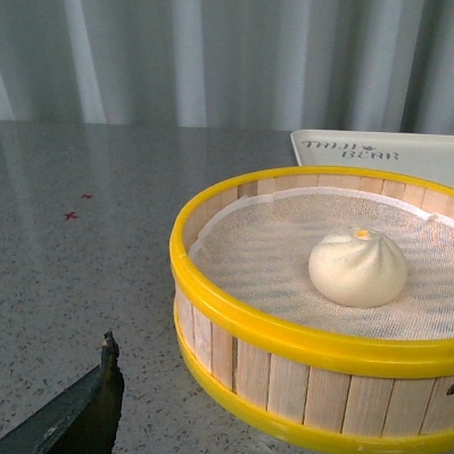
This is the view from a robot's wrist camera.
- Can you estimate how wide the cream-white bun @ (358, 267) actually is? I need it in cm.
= 5.8
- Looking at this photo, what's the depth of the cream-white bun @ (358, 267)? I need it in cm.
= 25.3
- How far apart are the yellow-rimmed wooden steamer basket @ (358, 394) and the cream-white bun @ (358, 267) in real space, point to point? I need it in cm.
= 8.6
